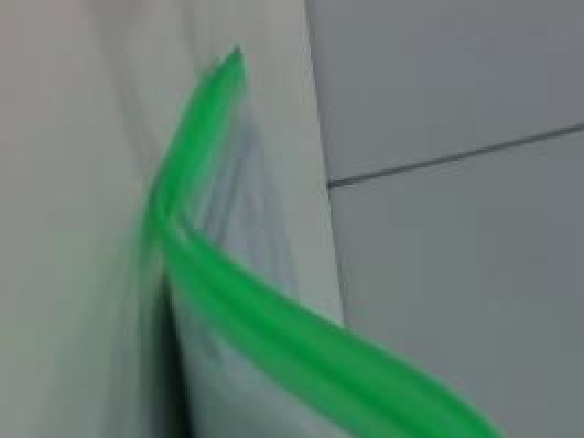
How far does the camera sit from the point at <437, 179>? Answer: The point at <437, 179> sits about 55 cm away.
Tell me the distance from the viewpoint to the point at <351, 148>. Answer: 57 cm from the camera.
please estimate depth for the point at <439, 172> Answer: About 55 cm from the camera.
Does the point at <565, 355> sit beyond the 35 cm mark from the camera? Answer yes or no. Answer: yes
Give me the range from the camera to the point at <523, 225>. Answer: The depth is 53 cm.
I'm wondering how far the point at <355, 20> is from the point at <565, 355>. Answer: 17 cm
